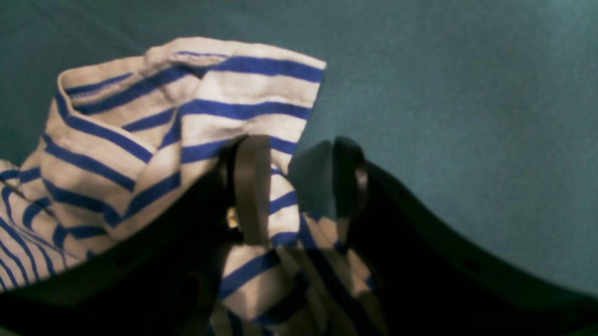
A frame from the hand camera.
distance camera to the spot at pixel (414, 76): 10.0 cm
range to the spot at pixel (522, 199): 10.0 cm
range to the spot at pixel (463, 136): 10.0 cm
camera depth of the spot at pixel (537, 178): 9.8 cm
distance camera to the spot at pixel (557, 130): 9.4 cm
